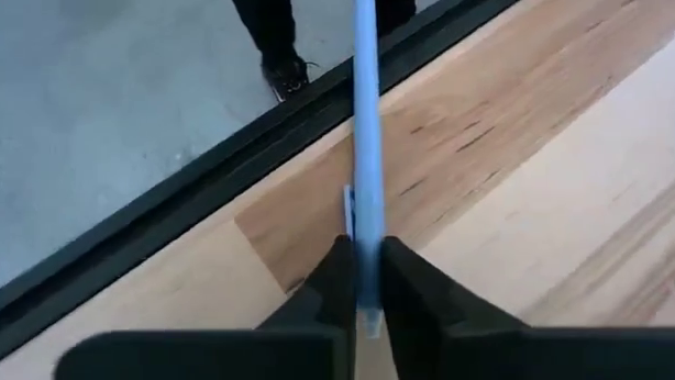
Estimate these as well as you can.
- How much distance lies between the light-blue pen @ column 365, row 149 and the surface at column 660, row 320, point to point in mm?
- 95 millimeters.
- Estimate depth: the surface at column 228, row 353. Answer in mm.
- 34 millimeters.
- How far is the light-blue pen @ column 365, row 149 from where the picture was taken in mm?
- 109 millimeters.
- Depth reading at the surface at column 611, row 279 in mm?
- 98 millimeters.
- Quick one: depth of the surface at column 642, row 207 in mm?
- 104 millimeters.
- How far off is the surface at column 83, row 276 from whoever took this picture in mm?
- 100 millimeters.
